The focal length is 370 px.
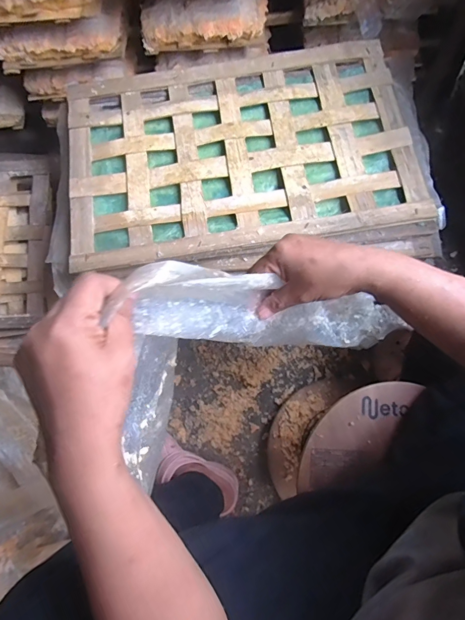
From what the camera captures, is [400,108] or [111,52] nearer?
[400,108]

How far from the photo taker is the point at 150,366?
18.28 inches

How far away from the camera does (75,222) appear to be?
0.554m

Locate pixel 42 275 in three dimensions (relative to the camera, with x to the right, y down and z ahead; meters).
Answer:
(-0.355, -0.063, 0.683)

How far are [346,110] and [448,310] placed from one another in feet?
1.415

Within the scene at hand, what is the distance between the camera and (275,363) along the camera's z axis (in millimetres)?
797

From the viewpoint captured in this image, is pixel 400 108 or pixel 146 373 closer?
pixel 146 373

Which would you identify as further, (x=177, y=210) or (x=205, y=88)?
(x=205, y=88)

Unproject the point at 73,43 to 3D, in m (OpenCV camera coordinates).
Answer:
(-0.278, -0.469, 0.643)

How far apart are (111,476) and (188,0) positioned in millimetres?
778

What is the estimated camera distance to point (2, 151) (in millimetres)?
944

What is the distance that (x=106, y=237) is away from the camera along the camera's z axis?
54.8 centimetres

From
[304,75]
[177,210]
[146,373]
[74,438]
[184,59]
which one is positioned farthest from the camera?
[184,59]

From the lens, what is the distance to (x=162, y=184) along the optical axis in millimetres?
573

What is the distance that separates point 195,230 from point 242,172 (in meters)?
0.122

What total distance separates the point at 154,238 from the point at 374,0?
54.6 centimetres

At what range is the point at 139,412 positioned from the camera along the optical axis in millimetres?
443

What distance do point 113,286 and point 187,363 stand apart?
0.556 meters

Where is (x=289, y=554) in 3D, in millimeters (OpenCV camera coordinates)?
(64, 275, 412)

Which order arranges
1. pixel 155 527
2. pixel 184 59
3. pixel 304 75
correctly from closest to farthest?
pixel 155 527 → pixel 304 75 → pixel 184 59

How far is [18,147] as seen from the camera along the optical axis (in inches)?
36.94

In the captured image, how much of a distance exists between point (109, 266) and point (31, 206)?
302 millimetres

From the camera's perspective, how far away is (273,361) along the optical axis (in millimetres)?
798
